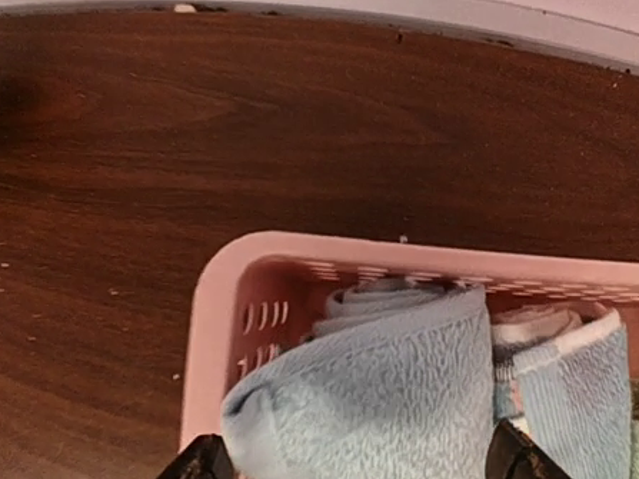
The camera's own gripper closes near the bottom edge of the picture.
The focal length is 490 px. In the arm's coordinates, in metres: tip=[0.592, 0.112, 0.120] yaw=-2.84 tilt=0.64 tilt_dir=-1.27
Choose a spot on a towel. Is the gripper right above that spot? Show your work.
Towel: at (363, 426)
Spot straight below the gripper: (360, 432)
Offset right in the image ≈ 0.000 m
Offset up in the image ≈ 0.001 m
Image right, in the arm's axes = (cos(yaw), sin(yaw)) = (cos(-2.84), sin(-2.84)) = (-0.955, -0.297)
Image up, in the arm's axes = (-sin(yaw), cos(yaw)) = (0.297, -0.955)
Move = offset right × image right + offset up × image up = 0.000 × (-0.955, -0.297) + 0.001 × (0.297, -0.955) = (0.000, -0.001) m
Goal = tip + move = (0.592, 0.112) + (0.000, -0.001) = (0.592, 0.111) m
Distance to move = √(0.000² + (-0.001)²) = 0.001 m
Lined up (within 0.02 m)? 0.001 < 0.02, so yes
